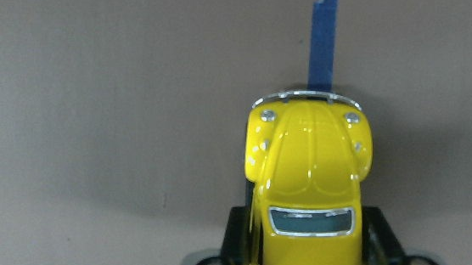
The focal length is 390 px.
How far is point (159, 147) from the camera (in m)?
0.16
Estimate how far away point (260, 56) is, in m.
0.16
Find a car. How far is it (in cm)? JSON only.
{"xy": [308, 143], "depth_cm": 13.9}
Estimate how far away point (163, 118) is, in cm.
16.0
